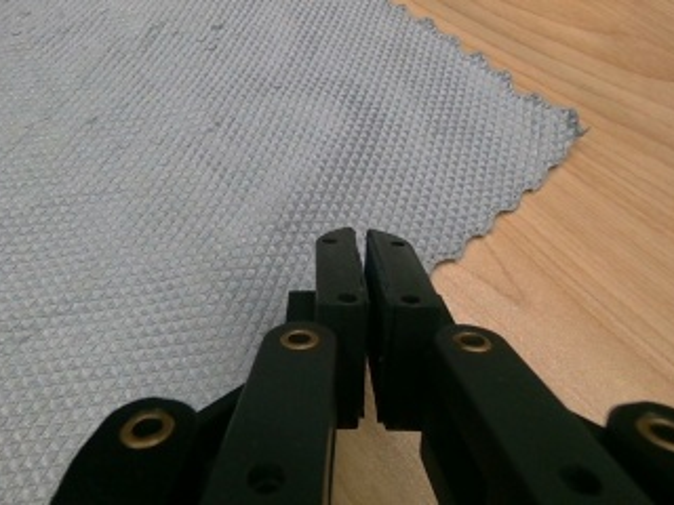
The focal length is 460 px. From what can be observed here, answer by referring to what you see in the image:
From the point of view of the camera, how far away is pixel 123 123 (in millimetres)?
150

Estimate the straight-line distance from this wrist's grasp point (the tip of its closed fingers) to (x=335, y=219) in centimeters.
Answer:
2.7

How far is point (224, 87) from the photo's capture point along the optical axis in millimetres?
160

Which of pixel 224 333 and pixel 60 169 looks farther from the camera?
pixel 60 169

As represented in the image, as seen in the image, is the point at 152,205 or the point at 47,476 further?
the point at 152,205

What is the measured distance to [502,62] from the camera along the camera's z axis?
0.574ft

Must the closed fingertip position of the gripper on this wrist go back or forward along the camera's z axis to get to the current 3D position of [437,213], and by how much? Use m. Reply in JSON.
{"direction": "forward", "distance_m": 0.025}

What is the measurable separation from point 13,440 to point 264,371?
7.7 centimetres

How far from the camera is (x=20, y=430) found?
101 mm

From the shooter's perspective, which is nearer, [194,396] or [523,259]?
[194,396]

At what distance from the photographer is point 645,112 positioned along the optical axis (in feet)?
0.540

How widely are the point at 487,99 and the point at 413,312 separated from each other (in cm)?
11.6

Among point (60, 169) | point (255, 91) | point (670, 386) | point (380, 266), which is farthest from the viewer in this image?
point (255, 91)

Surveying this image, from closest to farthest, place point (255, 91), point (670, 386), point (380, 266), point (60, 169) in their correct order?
1. point (380, 266)
2. point (670, 386)
3. point (60, 169)
4. point (255, 91)

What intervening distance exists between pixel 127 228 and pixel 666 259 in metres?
0.156

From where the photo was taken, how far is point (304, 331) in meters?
0.072

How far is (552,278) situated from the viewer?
0.422ft

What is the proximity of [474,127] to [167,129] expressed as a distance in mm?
103

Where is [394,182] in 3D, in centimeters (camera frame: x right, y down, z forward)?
(1.8, -2.2, 14.2)

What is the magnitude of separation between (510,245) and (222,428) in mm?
99

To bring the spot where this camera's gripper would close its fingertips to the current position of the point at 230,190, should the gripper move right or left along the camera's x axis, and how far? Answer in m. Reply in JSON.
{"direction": "left", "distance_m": 0.037}

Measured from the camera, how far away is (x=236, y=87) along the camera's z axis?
0.527 feet

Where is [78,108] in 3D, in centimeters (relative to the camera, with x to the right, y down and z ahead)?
(-8.8, -4.9, 15.2)

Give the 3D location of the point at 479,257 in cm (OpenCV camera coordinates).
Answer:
(4.0, 0.1, 13.1)

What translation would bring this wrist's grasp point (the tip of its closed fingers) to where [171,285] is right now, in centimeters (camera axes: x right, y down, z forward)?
(-4.9, 0.2, 0.8)

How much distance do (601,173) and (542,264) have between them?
0.043 metres

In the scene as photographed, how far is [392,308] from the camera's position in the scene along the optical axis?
0.246 feet
